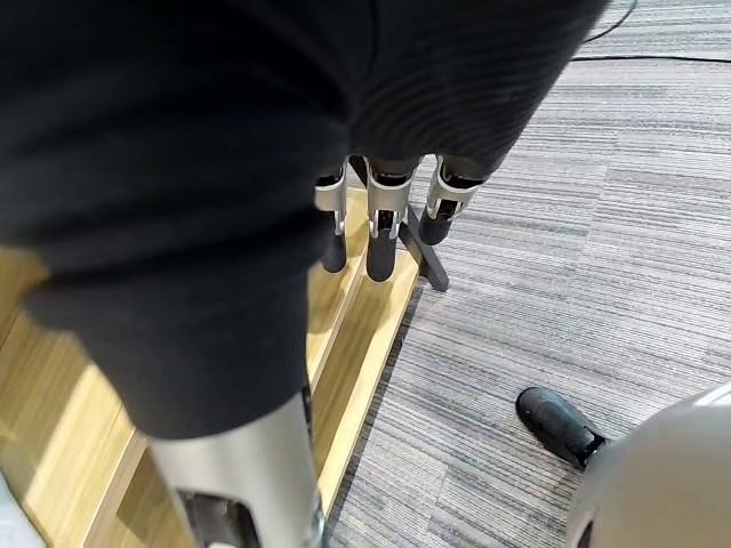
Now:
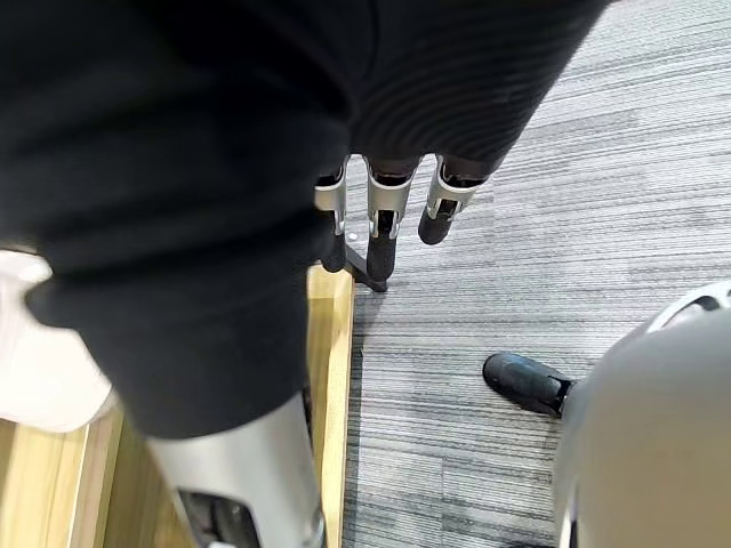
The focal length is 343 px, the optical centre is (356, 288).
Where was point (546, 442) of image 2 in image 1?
[558, 487]
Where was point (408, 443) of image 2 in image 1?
[419, 440]
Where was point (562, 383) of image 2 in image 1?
[596, 437]
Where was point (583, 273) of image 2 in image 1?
[657, 337]
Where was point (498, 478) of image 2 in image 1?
[497, 504]
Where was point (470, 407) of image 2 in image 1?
[492, 428]
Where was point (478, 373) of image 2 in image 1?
[511, 400]
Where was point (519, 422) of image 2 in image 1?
[536, 460]
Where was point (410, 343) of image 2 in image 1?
[452, 348]
